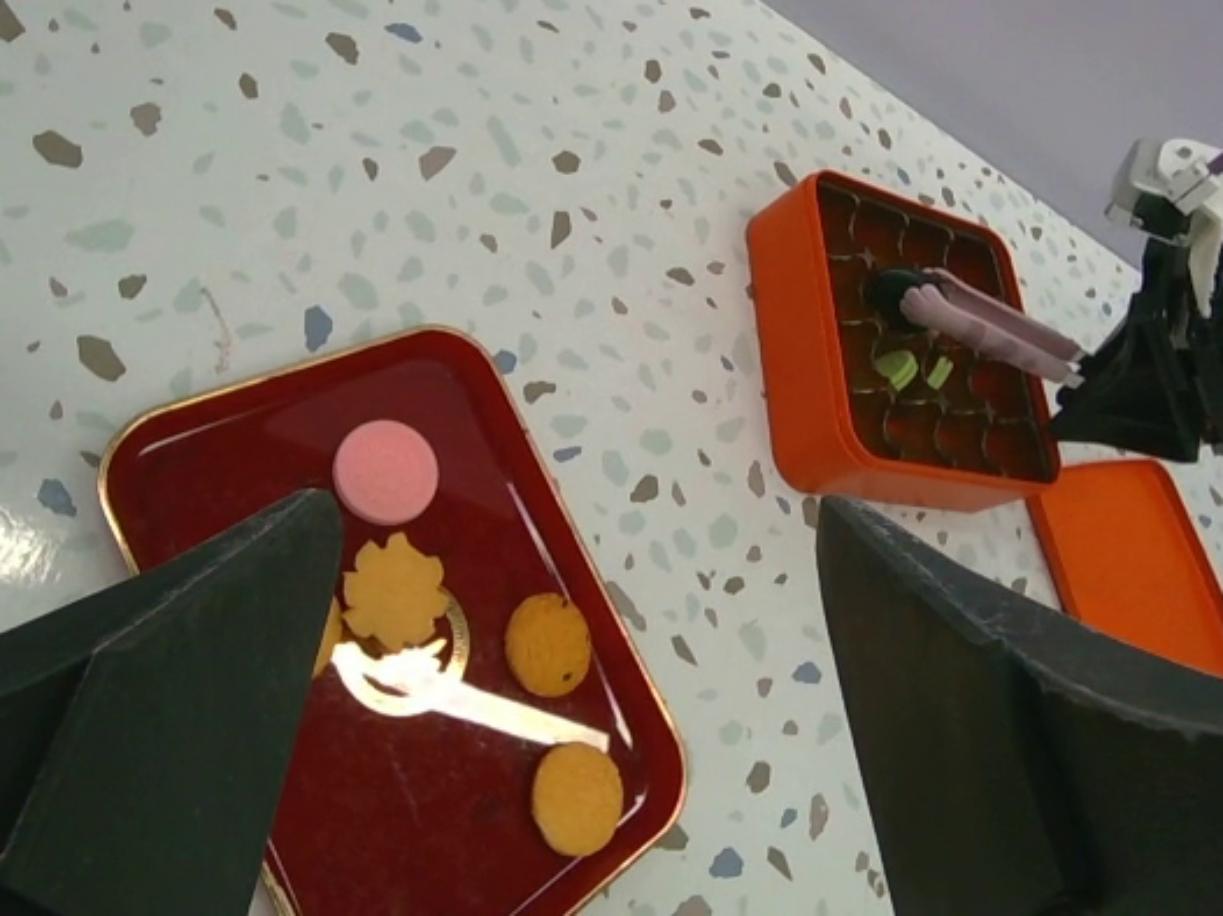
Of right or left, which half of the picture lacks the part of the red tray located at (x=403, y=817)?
Right
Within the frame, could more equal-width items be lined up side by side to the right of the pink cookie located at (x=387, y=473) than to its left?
Yes
